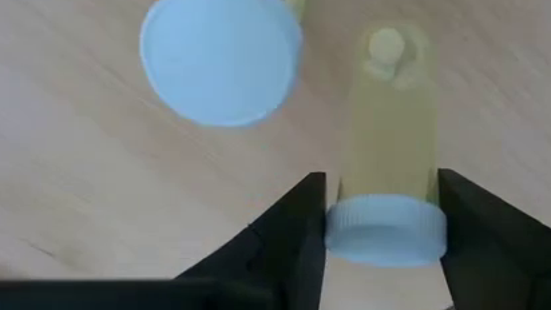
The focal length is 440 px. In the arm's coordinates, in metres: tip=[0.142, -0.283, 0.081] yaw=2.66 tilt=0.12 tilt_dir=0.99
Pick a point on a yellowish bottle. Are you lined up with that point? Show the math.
Yellowish bottle: pixel (385, 215)
Going straight down, the gripper lands at: (375, 190)
Gap right in the image ≈ 0.000 m
Gap up in the image ≈ 0.011 m, ignoring height (the point only appears below the landing spot because of the viewpoint)
Image right, in the arm's axes = (cos(yaw), sin(yaw)) = (cos(2.66), sin(2.66)) = (-0.886, 0.463)
Image up, in the arm's axes = (-sin(yaw), cos(yaw)) = (-0.463, -0.886)
Move = gap right · image right + gap up · image up = 0.000 · (-0.886, 0.463) + 0.011 · (-0.463, -0.886) = (-0.005, -0.010) m
New position = tip + move = (0.142, -0.283) + (-0.005, -0.010) = (0.137, -0.293) m
Length of the move = √((-0.005)² + (-0.010)²) = 0.011 m
Lined up (within 0.02 m)? 0.011 < 0.02, so yes
